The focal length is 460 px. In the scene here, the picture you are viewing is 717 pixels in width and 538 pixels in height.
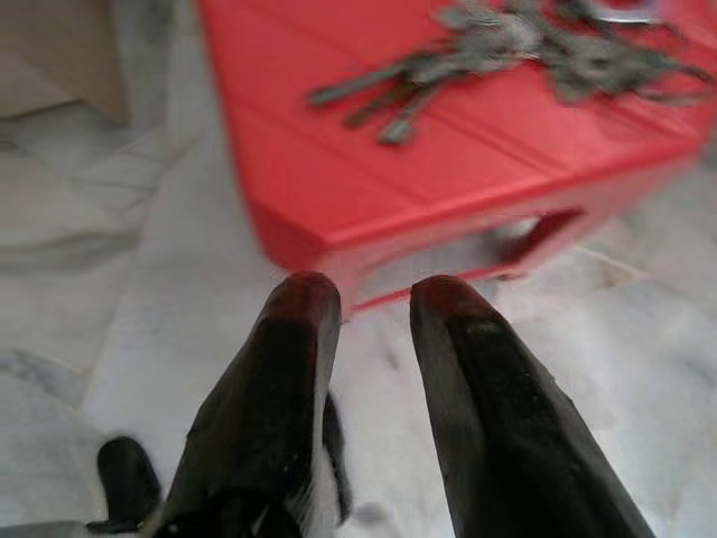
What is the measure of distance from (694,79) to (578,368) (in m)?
0.519

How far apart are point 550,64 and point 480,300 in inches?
7.04

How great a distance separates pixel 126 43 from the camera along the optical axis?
0.848m

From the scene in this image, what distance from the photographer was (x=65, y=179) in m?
0.806

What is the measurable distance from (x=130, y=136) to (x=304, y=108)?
0.712 m

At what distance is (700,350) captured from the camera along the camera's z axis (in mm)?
649

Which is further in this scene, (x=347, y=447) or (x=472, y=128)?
(x=347, y=447)

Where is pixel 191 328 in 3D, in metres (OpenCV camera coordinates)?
(-0.249, 0.102, 0.678)

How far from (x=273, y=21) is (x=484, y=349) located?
227 mm

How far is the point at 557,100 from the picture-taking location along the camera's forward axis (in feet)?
0.728

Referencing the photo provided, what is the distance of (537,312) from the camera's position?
662 mm

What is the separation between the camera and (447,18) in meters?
0.230

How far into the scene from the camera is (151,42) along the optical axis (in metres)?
0.845

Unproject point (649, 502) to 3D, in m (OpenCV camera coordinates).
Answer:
(0.408, 0.338, 0.628)

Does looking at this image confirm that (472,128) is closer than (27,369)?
Yes

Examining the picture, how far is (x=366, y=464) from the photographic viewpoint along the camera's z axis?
2.104 feet

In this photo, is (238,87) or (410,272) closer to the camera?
(238,87)

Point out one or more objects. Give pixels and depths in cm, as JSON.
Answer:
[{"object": "keys", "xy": [493, 49], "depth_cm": 22.1}]
